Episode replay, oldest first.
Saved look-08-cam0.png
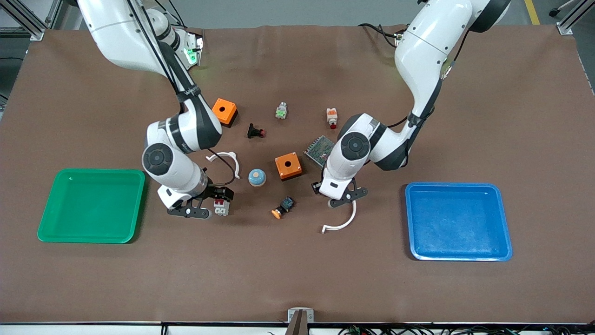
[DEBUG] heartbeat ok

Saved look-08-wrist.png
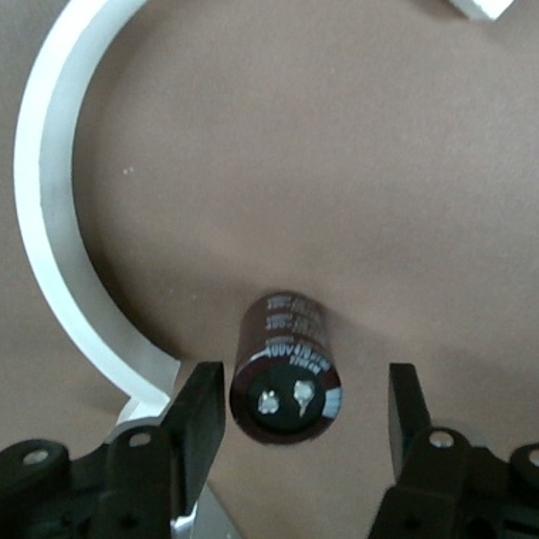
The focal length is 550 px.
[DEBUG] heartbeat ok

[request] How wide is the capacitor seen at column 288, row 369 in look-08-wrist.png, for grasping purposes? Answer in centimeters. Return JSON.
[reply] {"result_cm": 2.7}
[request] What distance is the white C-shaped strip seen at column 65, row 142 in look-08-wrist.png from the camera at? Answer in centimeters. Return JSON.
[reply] {"result_cm": 15.7}
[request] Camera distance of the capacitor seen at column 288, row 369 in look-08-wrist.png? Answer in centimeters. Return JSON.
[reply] {"result_cm": 14.0}
